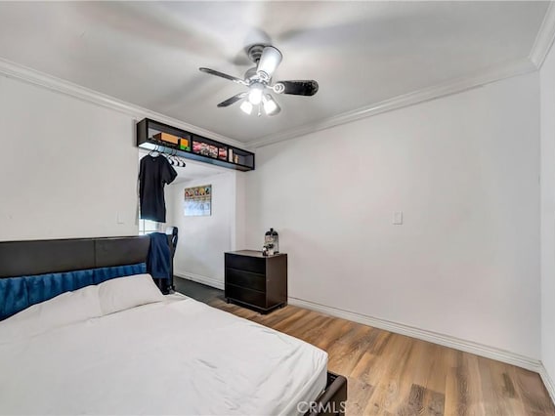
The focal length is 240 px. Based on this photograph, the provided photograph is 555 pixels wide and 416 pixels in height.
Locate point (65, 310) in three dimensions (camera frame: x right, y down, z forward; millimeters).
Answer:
(-1548, 746, 1659)

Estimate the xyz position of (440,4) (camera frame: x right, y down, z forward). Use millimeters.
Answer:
(962, -1212, 1485)

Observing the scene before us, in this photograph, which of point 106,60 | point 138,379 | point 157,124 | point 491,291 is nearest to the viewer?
point 138,379

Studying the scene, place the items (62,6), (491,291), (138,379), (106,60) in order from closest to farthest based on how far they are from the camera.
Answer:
(138,379), (62,6), (106,60), (491,291)

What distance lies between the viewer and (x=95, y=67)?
1926 mm

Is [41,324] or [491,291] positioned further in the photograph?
[491,291]

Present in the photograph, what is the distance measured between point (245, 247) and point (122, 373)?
114 inches

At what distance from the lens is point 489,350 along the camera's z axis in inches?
85.6

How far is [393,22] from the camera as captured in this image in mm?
1602

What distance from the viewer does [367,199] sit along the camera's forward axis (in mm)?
2833

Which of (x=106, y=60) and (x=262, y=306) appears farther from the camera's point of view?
(x=262, y=306)

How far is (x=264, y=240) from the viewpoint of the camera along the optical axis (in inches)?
146

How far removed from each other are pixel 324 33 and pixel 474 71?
4.83 feet

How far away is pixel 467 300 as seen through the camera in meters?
2.28

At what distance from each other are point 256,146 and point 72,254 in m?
2.75

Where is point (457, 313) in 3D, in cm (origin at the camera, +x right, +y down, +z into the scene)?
(166, 98, 232)

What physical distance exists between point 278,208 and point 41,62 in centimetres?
287

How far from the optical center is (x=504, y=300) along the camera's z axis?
2130 millimetres

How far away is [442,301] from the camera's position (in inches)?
94.3

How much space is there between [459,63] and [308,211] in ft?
6.73

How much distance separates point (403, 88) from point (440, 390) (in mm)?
2553

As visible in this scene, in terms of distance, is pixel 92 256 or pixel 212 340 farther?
pixel 92 256

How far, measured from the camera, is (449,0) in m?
1.46
